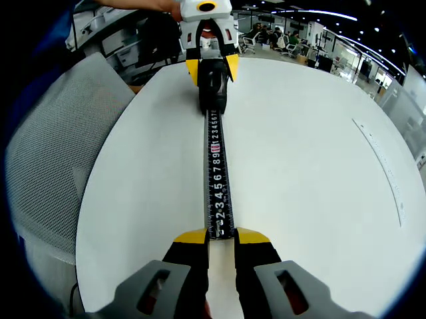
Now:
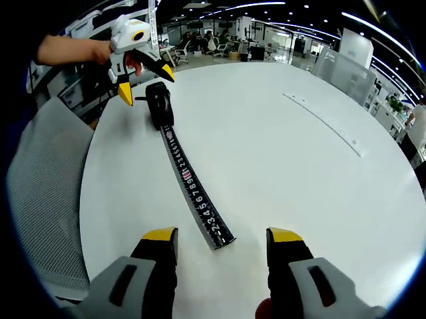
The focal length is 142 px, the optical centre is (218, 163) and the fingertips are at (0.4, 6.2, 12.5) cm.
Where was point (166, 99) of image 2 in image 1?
[222, 80]
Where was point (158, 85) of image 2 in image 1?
[216, 62]
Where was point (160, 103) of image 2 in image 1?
[213, 82]
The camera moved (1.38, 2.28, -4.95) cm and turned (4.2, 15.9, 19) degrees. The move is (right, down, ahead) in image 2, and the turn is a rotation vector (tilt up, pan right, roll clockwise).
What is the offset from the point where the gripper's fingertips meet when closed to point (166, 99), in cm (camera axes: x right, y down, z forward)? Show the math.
Same point in image 1: (222, 80)
Lens distortion: too large to triangulate
Depth by eye ≈ 23.7 cm
Right of the camera ≈ -9.9 cm
Down from the camera ≈ -12.2 cm
From the fingertips = (right, down, depth) - fingertips = (-9.9, -12.2, 23.7) - (0.4, 6.2, 12.5) = (-10.3, -18.4, 11.2) cm
Is that point where the fingertips would close? no
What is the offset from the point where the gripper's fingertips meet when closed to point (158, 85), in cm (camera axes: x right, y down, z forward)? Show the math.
Same point in image 1: (216, 62)
Lens distortion: too large to triangulate
Depth by eye ≈ 22.9 cm
Right of the camera ≈ -11.7 cm
Down from the camera ≈ -15.3 cm
From the fingertips = (right, down, depth) - fingertips = (-11.7, -15.3, 22.9) - (0.4, 6.2, 12.5) = (-12.1, -21.5, 10.4) cm
Is that point where the fingertips would close? no
